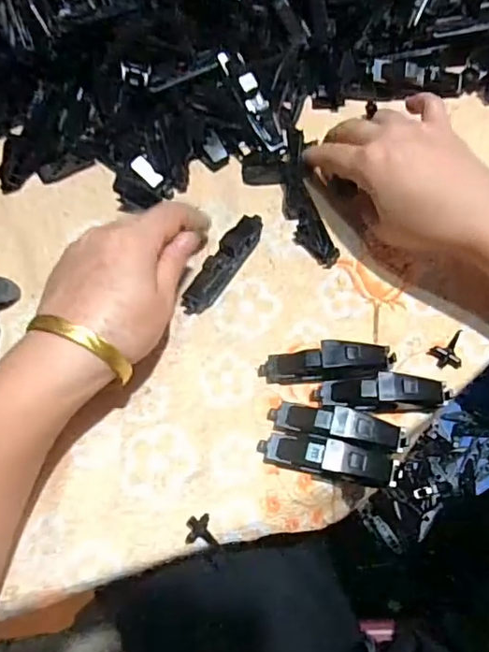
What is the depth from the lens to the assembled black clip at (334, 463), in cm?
30.5
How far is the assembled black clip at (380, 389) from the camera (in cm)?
32.1
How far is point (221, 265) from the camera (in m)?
0.343
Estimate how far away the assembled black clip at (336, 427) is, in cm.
31.2
